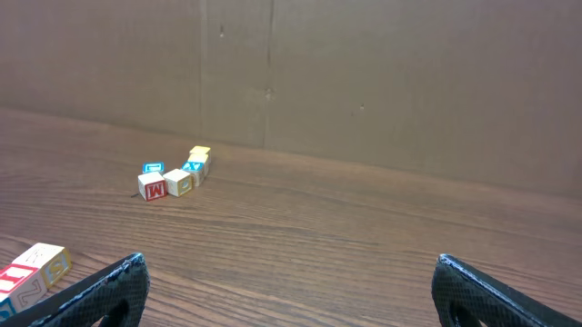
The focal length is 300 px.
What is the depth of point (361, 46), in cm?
53.6
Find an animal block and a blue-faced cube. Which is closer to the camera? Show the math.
Animal block: at (150, 181), depth ≈ 43.0 cm
Blue-faced cube: at (193, 167), depth ≈ 47.9 cm
Compare the depths: 43.0 < 47.9
Closer to the camera: animal block
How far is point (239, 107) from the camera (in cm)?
63.0
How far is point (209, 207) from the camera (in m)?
0.436
